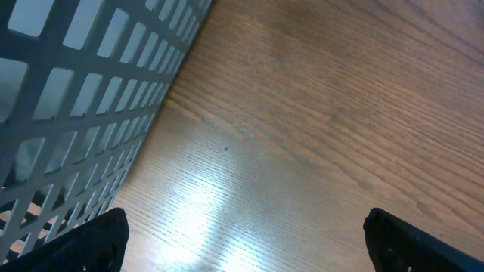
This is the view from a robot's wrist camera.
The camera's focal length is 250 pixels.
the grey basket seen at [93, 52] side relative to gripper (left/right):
left
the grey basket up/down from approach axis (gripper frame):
up: 56 millimetres
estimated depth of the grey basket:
123 millimetres
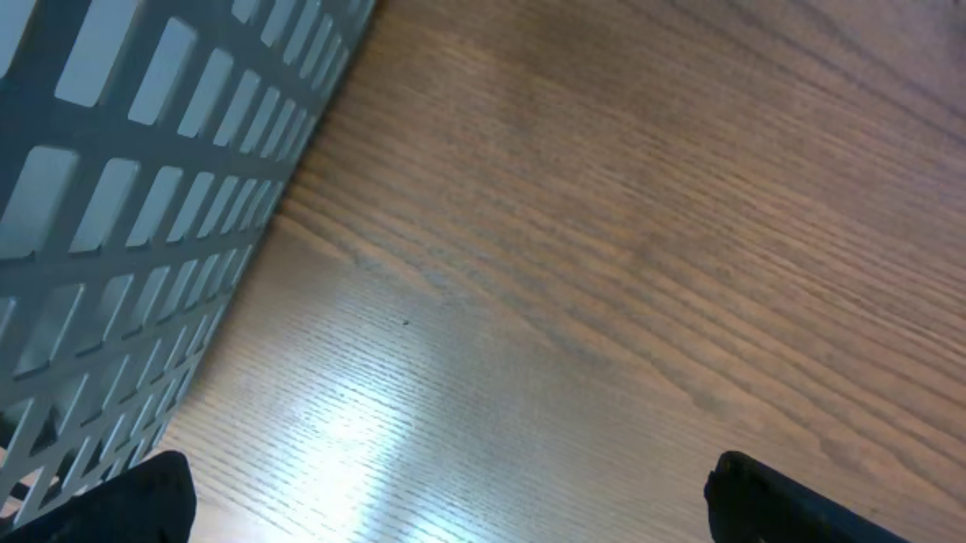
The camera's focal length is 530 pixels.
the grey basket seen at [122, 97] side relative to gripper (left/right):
left
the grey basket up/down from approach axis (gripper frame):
up: 60 millimetres
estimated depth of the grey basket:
123 millimetres
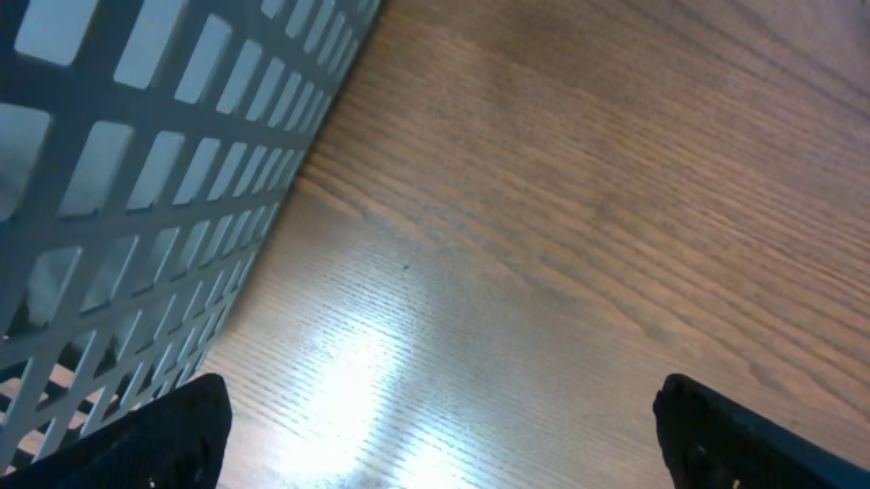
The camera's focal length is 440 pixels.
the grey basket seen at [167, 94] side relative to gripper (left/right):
left
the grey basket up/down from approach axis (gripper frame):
up: 57 millimetres
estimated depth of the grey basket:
122 millimetres
